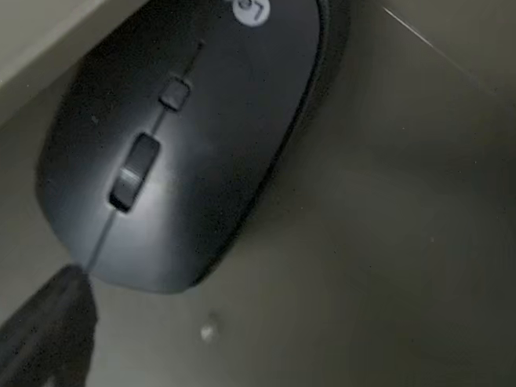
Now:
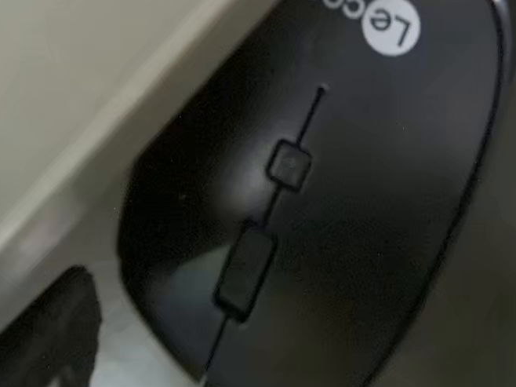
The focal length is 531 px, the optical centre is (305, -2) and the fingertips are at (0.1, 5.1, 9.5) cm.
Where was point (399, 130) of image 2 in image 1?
[251, 76]
